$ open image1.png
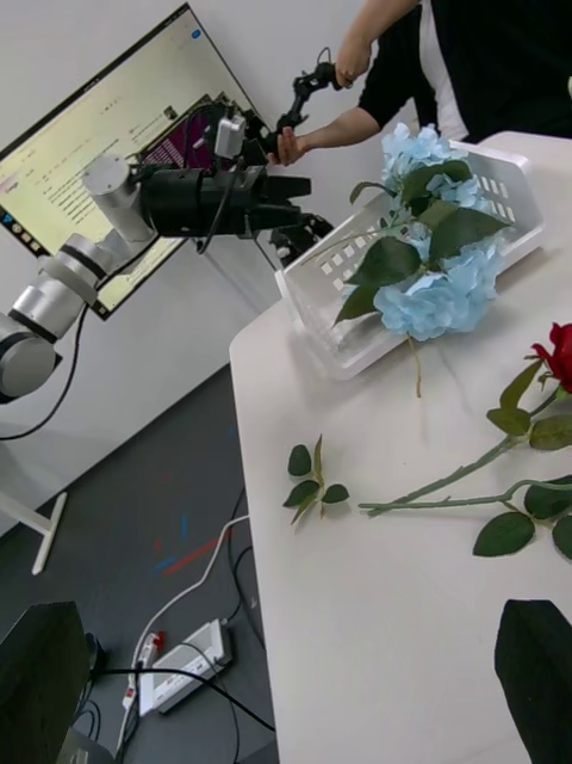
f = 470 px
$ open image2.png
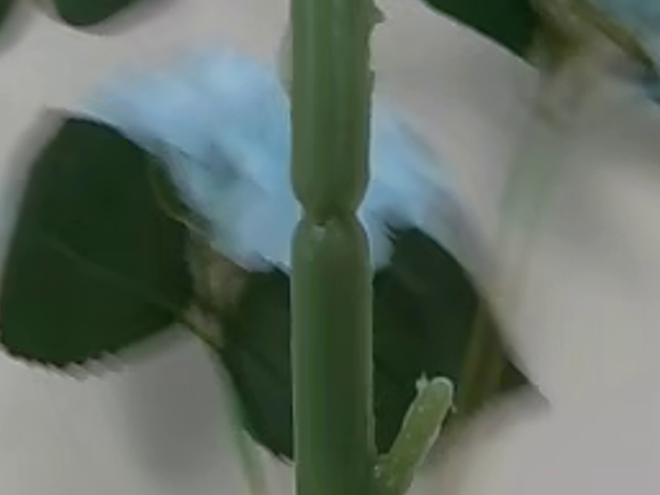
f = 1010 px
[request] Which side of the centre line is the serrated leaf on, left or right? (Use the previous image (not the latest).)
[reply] right
